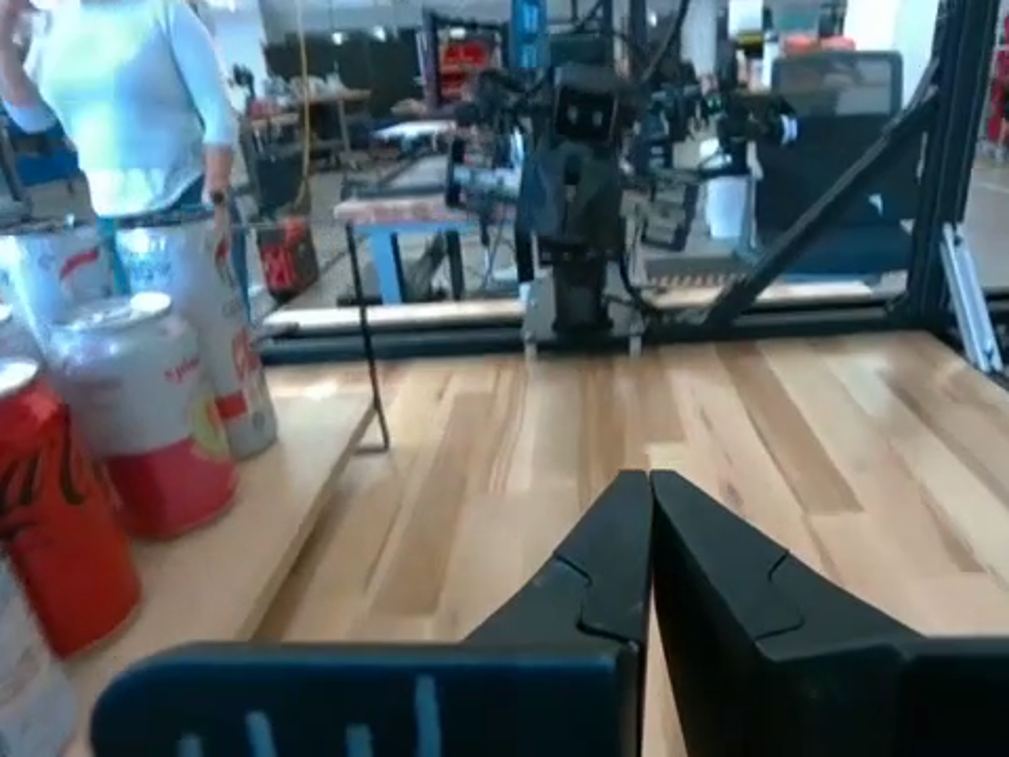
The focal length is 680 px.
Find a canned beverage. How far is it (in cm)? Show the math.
Position in the image: (171, 242)
Opposite edges: (156, 215), (270, 443)
Apparent size = √((270 − 156)² + (443 − 215)²) = 255 px
True size ≈ 15.8 cm
Depth = focal length × true size ÷ apparent size = 680 × 15.8 ÷ 255 = 42.1 cm
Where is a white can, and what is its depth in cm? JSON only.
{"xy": [49, 261], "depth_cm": 38.9}
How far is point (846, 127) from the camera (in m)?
2.31
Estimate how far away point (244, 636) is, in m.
0.31
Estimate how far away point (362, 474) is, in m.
0.52
